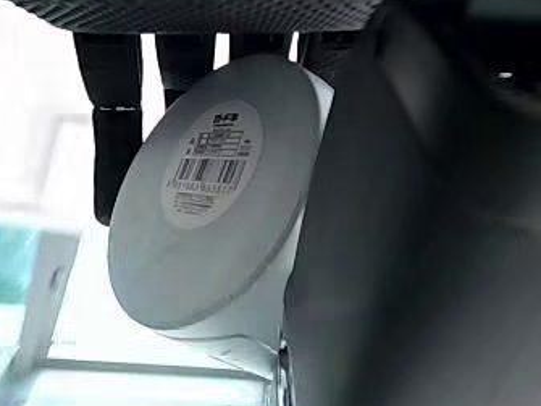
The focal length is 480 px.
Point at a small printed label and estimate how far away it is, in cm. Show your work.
Location: (213, 164)
Opposite edges: (172, 224), (251, 105)
Span in the image = sqrt((251 - 172)**2 + (224 - 105)**2) = 143 px
Actual span ~ 3.2 cm
Distance = focal length * actual span / span in the image = 480 * 3.2 / 143 = 10.7 cm
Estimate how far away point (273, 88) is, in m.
0.11
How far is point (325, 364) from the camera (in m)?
0.06
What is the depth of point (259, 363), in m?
0.09
